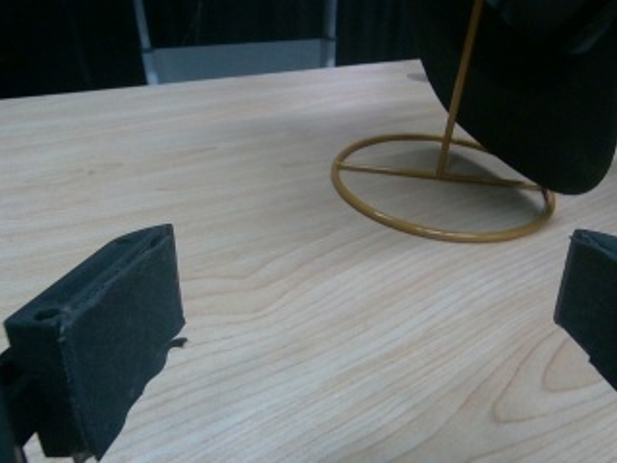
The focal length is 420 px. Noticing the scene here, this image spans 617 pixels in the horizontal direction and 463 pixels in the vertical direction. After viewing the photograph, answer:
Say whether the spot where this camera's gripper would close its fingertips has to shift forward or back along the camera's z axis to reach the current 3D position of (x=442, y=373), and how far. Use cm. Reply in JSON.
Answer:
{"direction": "forward", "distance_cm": 5.5}

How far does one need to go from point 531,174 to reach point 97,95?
428 millimetres

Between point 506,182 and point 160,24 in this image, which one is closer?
point 506,182

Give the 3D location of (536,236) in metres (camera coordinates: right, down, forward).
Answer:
(0.140, 0.003, 0.249)

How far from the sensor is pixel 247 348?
0.587ft

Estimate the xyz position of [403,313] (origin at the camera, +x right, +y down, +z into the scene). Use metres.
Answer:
(0.045, 0.039, 0.195)

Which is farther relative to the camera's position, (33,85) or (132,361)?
(33,85)

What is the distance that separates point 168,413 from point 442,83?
10.63 inches

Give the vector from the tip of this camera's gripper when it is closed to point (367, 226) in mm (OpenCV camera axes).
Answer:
(21, -11, 142)

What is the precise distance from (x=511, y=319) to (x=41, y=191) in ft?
0.971

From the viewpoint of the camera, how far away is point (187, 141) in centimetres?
35.7

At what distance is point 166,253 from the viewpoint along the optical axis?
0.089 meters

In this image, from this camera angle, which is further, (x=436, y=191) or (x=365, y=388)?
(x=436, y=191)

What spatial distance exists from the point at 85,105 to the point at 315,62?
1607 millimetres

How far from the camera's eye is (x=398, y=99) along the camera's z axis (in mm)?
468

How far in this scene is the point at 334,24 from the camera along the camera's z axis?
179.1 cm

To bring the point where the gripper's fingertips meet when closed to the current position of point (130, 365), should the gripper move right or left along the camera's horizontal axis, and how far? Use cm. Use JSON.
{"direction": "left", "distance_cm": 4.7}

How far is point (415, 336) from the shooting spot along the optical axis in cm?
18.4

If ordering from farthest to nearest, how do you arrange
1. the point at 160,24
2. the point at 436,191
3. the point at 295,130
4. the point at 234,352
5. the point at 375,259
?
the point at 160,24
the point at 295,130
the point at 436,191
the point at 375,259
the point at 234,352

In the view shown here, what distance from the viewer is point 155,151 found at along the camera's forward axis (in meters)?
0.341

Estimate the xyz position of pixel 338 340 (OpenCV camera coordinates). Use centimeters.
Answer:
(1.3, 4.8, 18.2)

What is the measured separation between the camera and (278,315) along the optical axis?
195mm

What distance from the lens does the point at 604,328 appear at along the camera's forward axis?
0.077 meters

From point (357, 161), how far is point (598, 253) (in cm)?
26.0

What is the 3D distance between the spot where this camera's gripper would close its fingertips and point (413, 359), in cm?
8.1

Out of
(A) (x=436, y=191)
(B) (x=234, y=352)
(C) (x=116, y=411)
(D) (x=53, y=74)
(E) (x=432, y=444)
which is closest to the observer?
(C) (x=116, y=411)

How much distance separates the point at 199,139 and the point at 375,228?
186 mm
